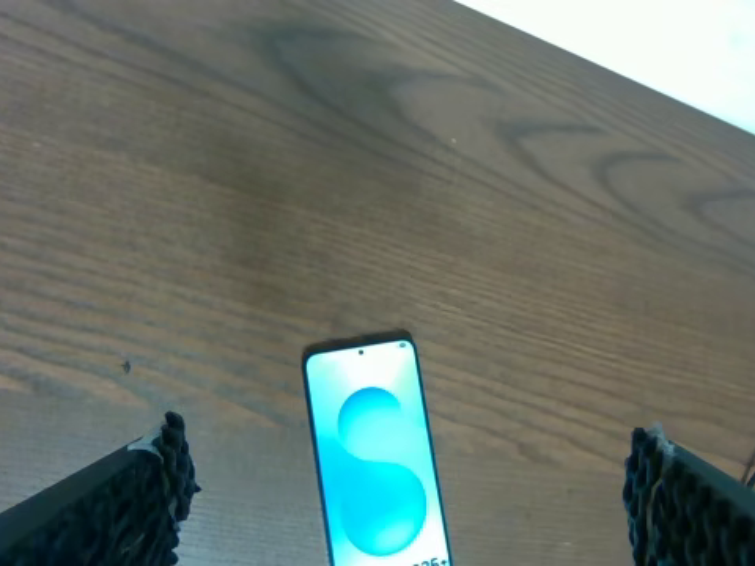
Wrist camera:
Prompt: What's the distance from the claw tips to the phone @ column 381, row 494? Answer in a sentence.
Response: The distance from the fingertips to the phone is 239 millimeters.

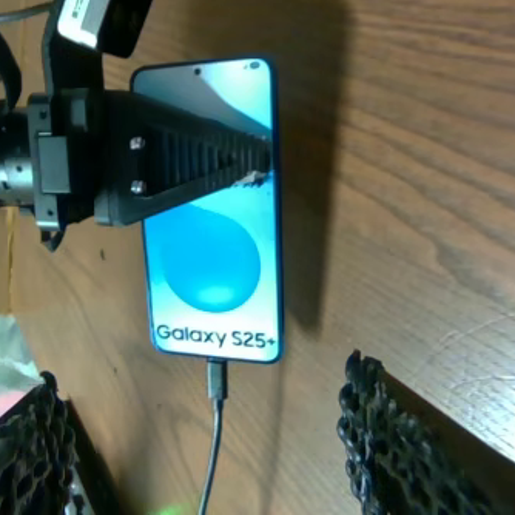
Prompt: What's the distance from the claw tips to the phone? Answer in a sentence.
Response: The distance from the fingertips to the phone is 164 millimeters.

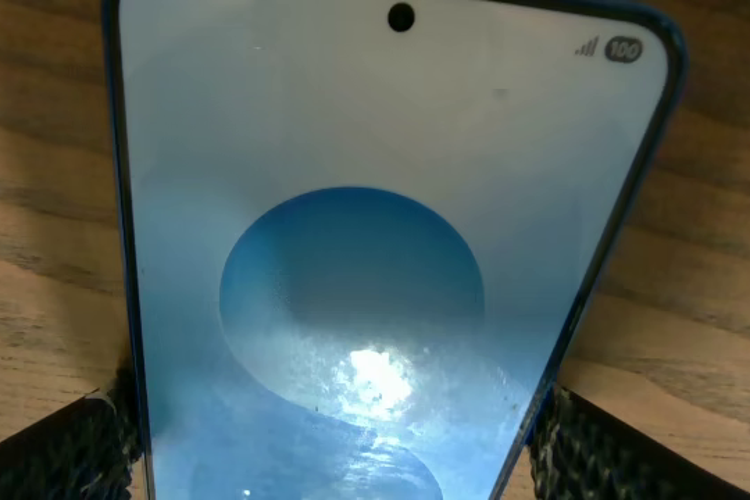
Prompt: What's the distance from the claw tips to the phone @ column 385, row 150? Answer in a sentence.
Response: The distance from the fingertips to the phone is 57 millimeters.

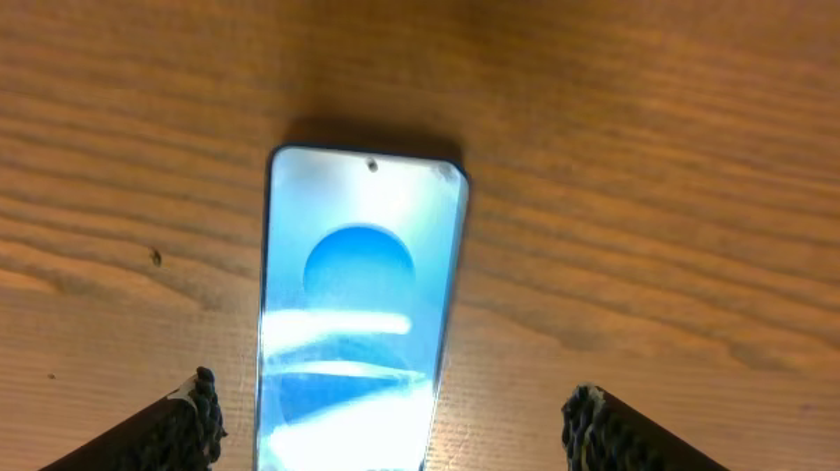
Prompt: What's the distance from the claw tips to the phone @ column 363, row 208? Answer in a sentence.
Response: The distance from the fingertips to the phone is 94 millimeters.

